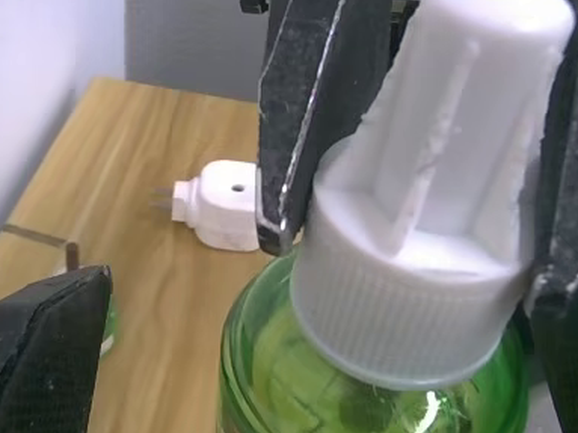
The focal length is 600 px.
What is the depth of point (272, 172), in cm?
7.1
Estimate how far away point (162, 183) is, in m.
0.468
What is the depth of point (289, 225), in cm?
7.0
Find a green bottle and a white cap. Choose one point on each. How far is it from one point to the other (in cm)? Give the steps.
Green bottle: at (375, 383), depth: about 8.1 cm
White cap: at (414, 257), depth: about 6.5 cm
Difference in the image plane: about 1.8 cm
Depth difference = 8.1 - 6.5 = 1.6 cm
Total distance = sqrt(difference in the image plane^2 + depth difference^2) = sqrt(1.8^2 + 1.6^2) = 2.4 cm
